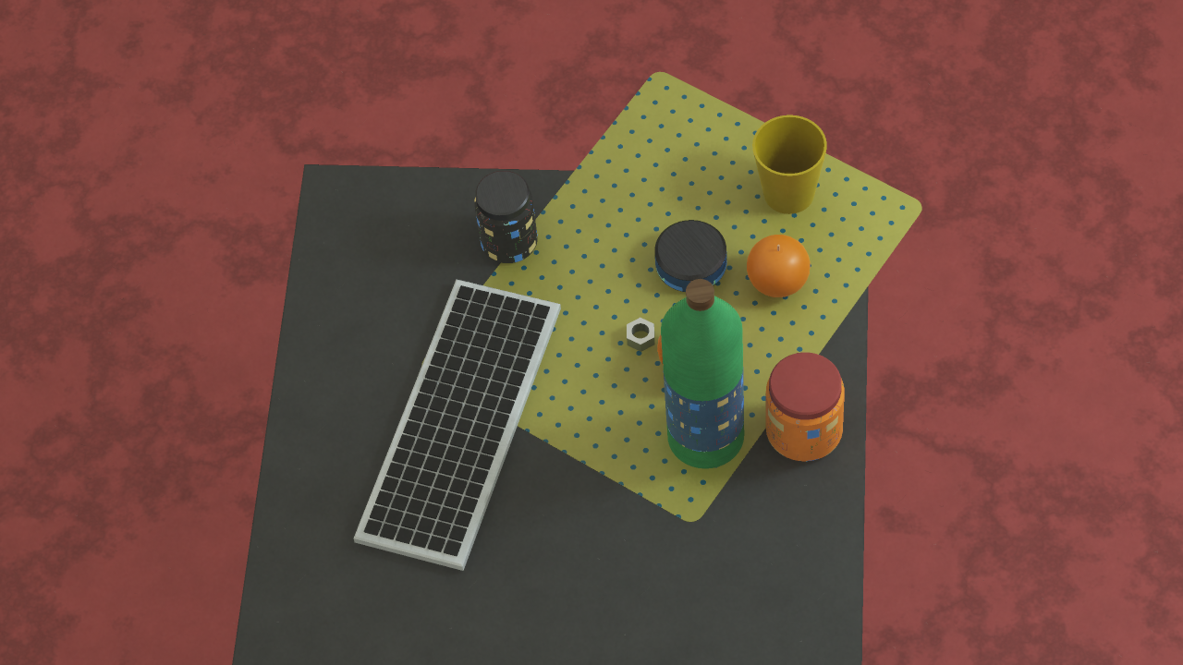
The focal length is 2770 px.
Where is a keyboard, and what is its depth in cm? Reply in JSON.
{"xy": [457, 425], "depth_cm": 317.5}
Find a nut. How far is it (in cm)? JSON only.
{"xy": [639, 327], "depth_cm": 324.0}
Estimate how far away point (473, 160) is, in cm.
446.5
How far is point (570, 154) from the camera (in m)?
4.460
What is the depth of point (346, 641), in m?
3.061
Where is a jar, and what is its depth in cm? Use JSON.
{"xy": [506, 217], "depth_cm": 322.0}
